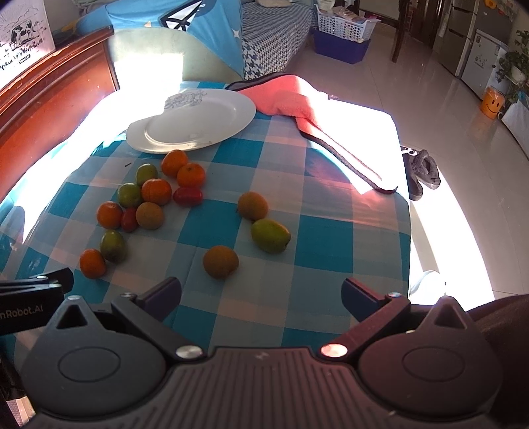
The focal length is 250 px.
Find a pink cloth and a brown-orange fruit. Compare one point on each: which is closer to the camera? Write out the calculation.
Pink cloth: at (288, 99), depth ≈ 33.4 cm
Brown-orange fruit: at (220, 261), depth ≈ 19.7 cm
Depths: 19.7 < 33.4
Answer: brown-orange fruit
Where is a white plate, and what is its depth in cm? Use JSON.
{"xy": [192, 122], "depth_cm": 35.1}
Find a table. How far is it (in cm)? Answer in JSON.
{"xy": [331, 205], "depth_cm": 25.9}
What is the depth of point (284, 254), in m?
0.225
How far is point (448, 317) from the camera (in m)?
0.065
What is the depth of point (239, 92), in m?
0.394
